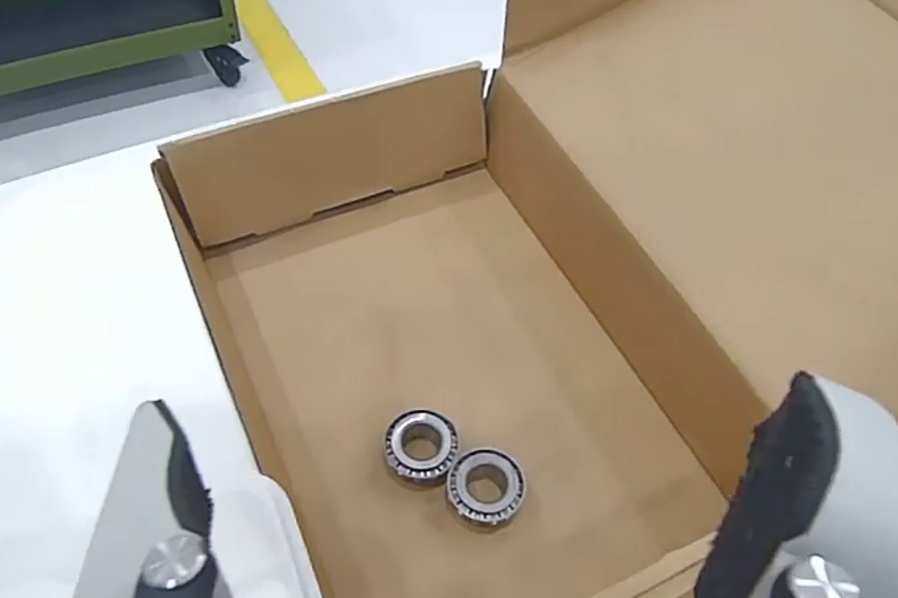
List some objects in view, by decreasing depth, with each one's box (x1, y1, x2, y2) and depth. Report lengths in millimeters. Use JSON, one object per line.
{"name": "metal roller bearing", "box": [385, 409, 459, 486], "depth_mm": 327}
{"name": "metal roller bearing", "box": [447, 448, 526, 528], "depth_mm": 310}

